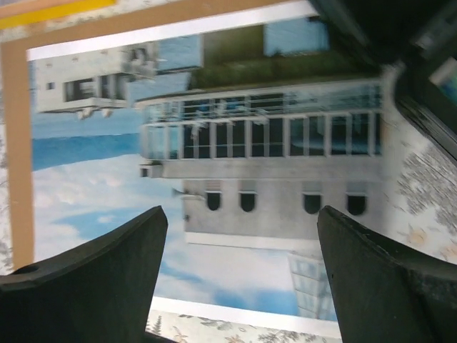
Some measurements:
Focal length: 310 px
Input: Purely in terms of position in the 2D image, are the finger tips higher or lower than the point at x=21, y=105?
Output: Lower
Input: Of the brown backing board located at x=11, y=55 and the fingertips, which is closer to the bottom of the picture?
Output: The fingertips
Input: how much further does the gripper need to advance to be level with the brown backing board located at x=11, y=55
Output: About 280mm
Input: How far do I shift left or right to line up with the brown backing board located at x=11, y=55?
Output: 291mm left
